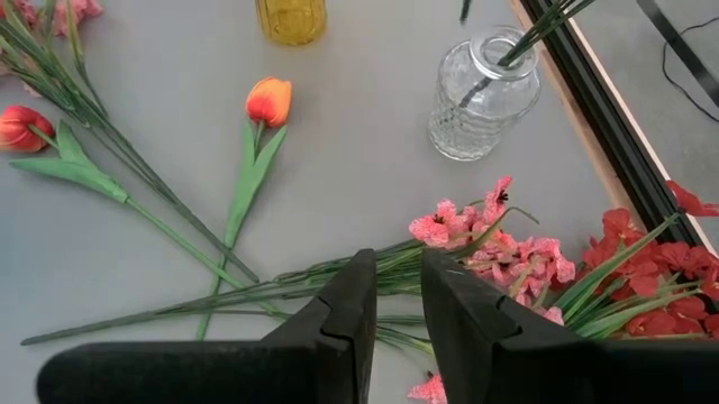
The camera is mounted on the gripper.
how far away is the pink spray at pixel (494, 241) from the camera in this shot
=> about 26.9 cm
Camera distance of the point at (334, 120)?
=> about 33.1 cm
How far into the scene is the point at (115, 300), counting from the camera?
=> about 27.0 cm
